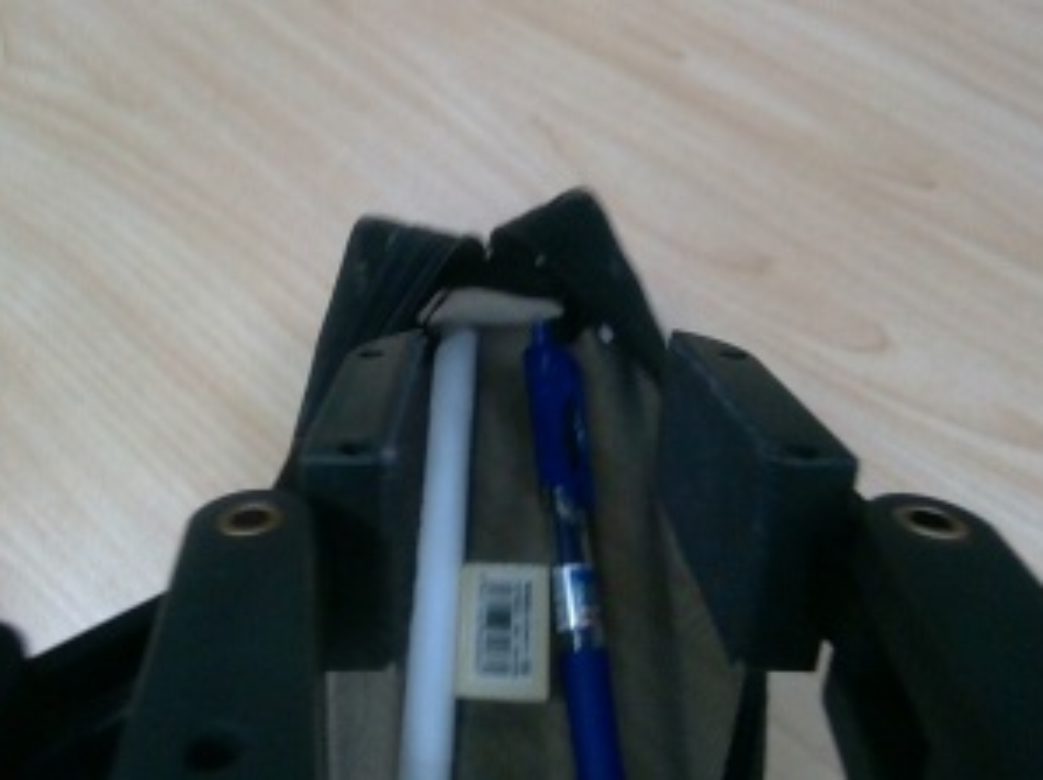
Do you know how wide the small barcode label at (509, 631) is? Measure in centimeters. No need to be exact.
2 cm
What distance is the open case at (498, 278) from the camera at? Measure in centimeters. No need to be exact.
20 cm
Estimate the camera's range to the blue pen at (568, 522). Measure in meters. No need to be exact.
0.20 m
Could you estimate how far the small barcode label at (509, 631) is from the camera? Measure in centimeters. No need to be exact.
19 cm
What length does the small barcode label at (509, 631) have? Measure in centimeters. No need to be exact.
3 cm
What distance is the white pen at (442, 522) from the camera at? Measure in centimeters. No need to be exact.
20 cm
